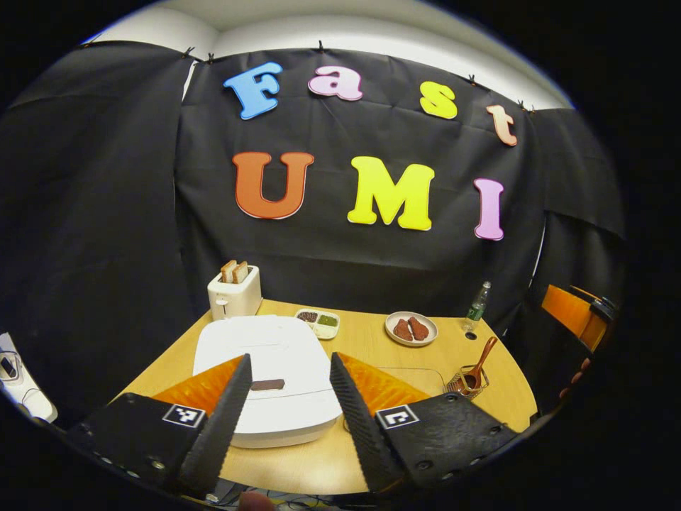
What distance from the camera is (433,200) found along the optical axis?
846 millimetres

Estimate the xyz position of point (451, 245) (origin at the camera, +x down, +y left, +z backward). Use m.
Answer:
(-0.050, -0.475, -0.882)

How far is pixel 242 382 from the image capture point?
0.107 meters

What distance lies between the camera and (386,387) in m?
0.096

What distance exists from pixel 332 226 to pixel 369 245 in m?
0.166

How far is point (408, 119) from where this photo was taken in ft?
2.434

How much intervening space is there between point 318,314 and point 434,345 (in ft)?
1.384

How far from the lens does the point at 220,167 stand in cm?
73.3

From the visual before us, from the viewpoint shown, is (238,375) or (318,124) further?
(318,124)

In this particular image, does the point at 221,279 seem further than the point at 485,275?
No

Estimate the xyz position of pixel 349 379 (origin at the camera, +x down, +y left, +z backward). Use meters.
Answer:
(0.075, -0.008, -0.106)

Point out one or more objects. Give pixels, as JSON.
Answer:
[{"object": "wire chopstick holder", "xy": [462, 387]}, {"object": "white rice cooker", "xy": [271, 384]}]

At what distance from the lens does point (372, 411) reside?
0.074 meters

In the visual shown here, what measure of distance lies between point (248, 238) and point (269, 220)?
0.115 meters

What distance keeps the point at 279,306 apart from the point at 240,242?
0.323 metres

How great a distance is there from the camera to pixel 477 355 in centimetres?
58.6

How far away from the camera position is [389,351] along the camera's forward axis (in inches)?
23.73

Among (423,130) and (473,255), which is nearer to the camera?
(423,130)
